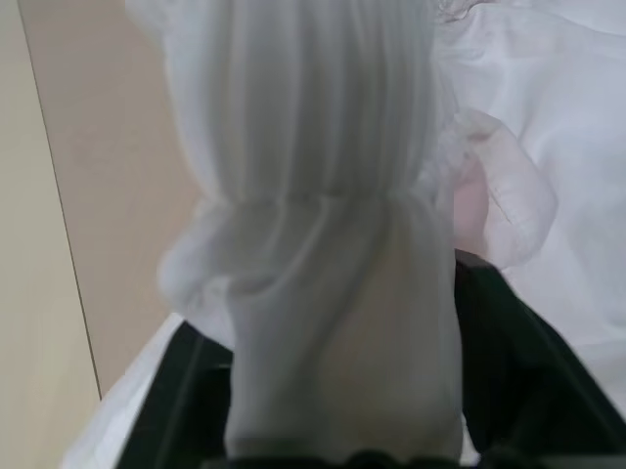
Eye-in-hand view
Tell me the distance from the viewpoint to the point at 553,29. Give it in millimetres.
178 millimetres

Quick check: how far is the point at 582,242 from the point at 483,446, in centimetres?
12.1 centimetres

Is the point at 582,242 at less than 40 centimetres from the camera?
yes

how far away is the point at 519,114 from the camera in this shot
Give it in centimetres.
17.3 centimetres

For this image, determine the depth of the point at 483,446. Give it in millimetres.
68 millimetres

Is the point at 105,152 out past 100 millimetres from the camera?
yes

